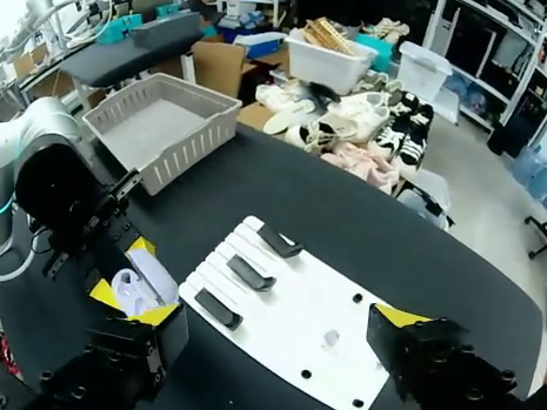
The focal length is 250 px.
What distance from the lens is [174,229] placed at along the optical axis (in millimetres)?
368

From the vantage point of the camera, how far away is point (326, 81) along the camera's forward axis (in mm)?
1108

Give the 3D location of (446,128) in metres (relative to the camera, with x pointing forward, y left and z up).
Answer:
(2.003, -1.754, 0.806)

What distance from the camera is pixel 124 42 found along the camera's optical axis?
1190 mm

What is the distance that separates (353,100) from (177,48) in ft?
3.22

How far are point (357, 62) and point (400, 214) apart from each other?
2.849 ft

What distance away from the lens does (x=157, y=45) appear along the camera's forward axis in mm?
987

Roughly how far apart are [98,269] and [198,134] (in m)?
0.31

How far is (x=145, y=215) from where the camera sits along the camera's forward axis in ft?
1.25

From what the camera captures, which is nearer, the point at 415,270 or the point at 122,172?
the point at 415,270

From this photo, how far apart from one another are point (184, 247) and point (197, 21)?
1.36 meters

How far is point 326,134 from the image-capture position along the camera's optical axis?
769 millimetres

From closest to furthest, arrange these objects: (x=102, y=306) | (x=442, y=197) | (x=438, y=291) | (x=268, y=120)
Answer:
(x=102, y=306) < (x=438, y=291) < (x=268, y=120) < (x=442, y=197)

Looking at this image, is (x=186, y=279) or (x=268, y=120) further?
(x=268, y=120)

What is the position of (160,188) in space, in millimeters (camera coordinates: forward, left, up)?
(413, 203, 31)

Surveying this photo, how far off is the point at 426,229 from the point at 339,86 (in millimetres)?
943

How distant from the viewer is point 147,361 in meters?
0.06

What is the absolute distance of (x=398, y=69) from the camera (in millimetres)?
1158

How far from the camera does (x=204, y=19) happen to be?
272.9 centimetres

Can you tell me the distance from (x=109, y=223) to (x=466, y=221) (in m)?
1.86

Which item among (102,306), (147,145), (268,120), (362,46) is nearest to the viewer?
(102,306)

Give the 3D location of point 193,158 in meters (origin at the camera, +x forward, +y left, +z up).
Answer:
(0.442, 0.149, 0.089)

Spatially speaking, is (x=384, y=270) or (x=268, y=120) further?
(x=268, y=120)
